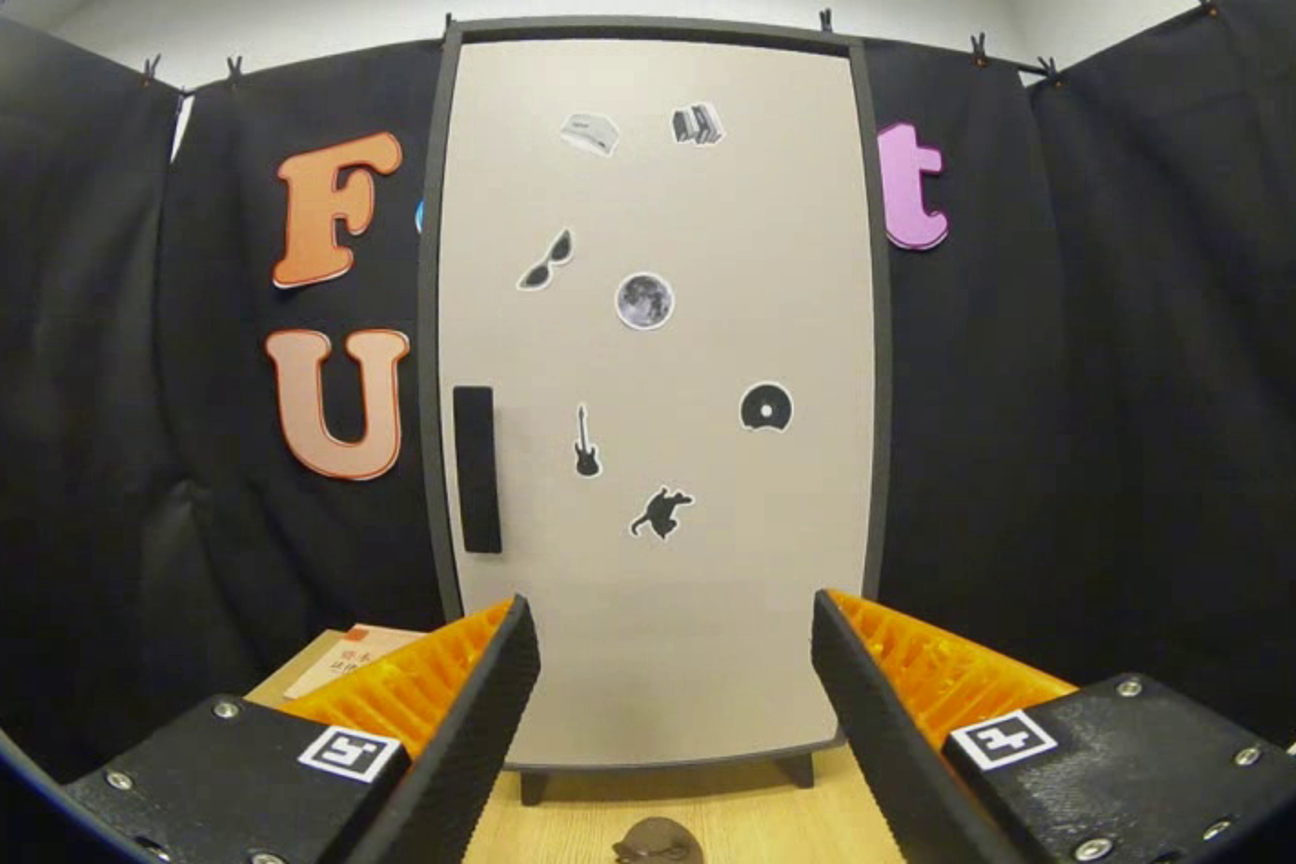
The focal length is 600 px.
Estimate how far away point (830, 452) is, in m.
0.467
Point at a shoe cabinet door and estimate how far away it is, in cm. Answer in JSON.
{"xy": [658, 408], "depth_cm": 45.0}
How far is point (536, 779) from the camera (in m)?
0.541
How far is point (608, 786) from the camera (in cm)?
54.5
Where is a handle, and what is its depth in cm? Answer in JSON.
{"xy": [477, 472], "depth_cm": 41.2}
